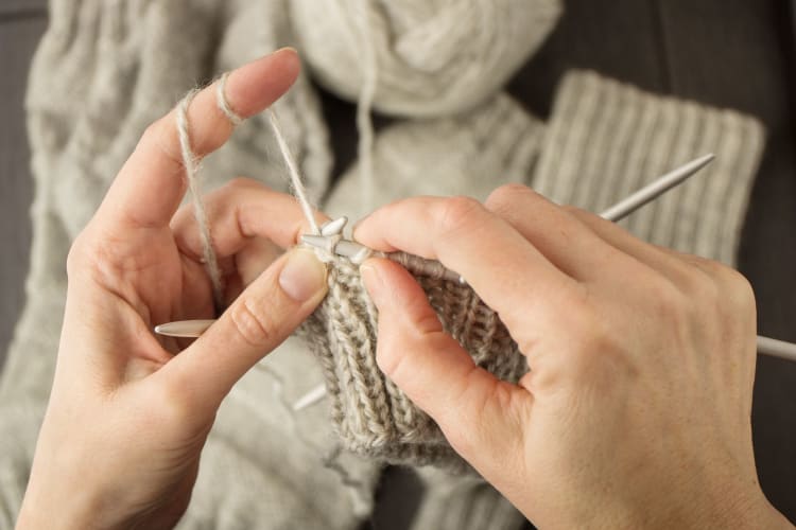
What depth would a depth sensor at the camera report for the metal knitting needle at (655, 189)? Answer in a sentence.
Judging by eye, the metal knitting needle at (655, 189) is 14.8 inches from the camera.
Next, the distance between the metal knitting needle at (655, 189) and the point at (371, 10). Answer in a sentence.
Between the metal knitting needle at (655, 189) and the point at (371, 10), the distance is 6.1 inches.
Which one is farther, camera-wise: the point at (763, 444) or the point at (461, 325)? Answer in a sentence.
Ranking the point at (763, 444) and the point at (461, 325) by depth, the farther comes out as the point at (763, 444).
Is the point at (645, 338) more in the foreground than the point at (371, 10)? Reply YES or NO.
YES.
